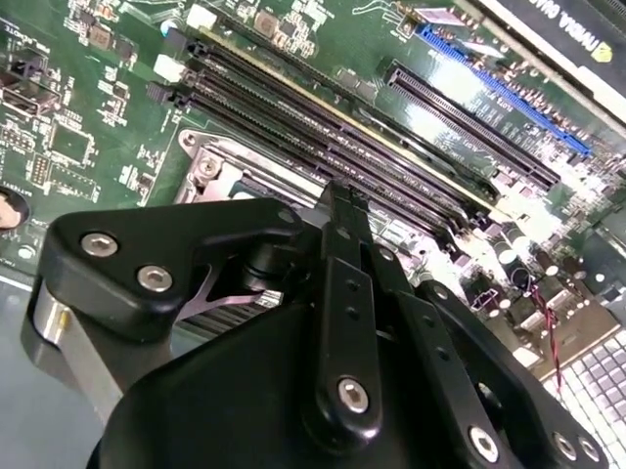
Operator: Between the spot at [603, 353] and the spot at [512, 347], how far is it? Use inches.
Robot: 1.5in
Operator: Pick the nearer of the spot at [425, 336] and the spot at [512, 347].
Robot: the spot at [425, 336]
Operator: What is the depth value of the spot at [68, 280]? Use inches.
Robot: 2.7in
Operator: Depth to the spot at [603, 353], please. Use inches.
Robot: 7.2in
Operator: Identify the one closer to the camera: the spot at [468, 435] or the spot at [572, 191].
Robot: the spot at [468, 435]
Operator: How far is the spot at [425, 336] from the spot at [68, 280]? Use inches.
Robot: 2.8in
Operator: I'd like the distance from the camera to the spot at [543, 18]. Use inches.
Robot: 3.2in
